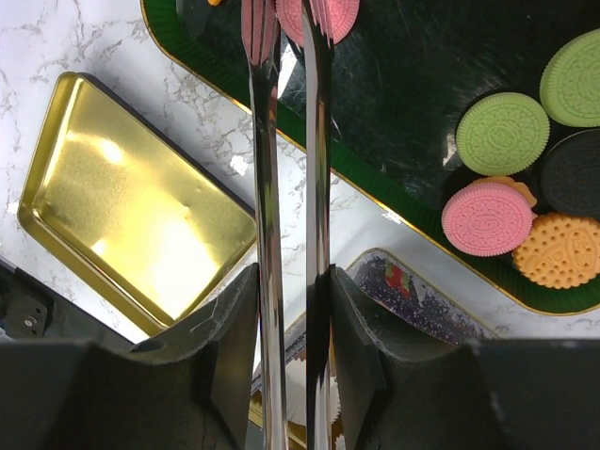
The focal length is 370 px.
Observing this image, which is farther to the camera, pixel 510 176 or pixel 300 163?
pixel 300 163

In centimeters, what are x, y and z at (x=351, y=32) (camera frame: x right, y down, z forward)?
(2.8, -10.5, 20.0)

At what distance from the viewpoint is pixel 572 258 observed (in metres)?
0.208

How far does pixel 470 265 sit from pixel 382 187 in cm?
7.0

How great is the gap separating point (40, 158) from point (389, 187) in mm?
272

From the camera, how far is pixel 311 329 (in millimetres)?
127

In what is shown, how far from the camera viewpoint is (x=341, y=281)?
0.124 meters

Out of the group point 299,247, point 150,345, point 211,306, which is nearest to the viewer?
point 150,345

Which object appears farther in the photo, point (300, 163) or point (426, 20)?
point (300, 163)

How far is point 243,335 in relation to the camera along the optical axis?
101mm

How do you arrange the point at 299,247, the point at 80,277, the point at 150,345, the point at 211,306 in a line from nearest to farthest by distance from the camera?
1. the point at 150,345
2. the point at 211,306
3. the point at 299,247
4. the point at 80,277

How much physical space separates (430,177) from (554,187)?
63 millimetres

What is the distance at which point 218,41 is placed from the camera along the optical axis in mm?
222

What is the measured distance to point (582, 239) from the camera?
0.665 feet

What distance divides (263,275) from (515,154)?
15.4 centimetres

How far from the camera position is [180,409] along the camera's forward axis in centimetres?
5.4

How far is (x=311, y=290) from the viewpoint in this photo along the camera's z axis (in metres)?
0.128

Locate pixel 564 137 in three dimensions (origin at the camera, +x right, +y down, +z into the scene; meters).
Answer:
(0.139, -0.046, 0.192)

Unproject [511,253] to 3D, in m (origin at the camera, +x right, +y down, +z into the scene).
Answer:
(0.129, 0.018, 0.224)

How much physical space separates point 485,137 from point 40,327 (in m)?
0.461

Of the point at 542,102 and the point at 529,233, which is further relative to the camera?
the point at 529,233

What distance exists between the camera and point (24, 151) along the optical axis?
308 mm

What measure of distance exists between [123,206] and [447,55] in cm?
25.8
